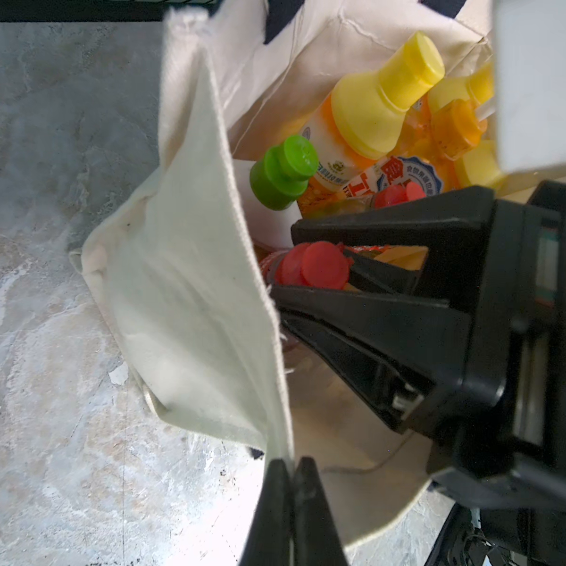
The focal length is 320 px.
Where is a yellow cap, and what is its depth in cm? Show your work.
Position in the image: (412, 71)
Edges: (394, 53), (428, 90)
Size in pixels = sqrt((428 - 394)**2 + (90 - 53)**2) = 50 px
Real size ~ 3.0 cm
Depth = focal length * real size / size in pixels = 320 * 3.0 / 50 = 19.2 cm
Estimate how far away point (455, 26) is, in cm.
24.3
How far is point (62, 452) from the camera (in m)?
0.246
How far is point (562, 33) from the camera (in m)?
0.052
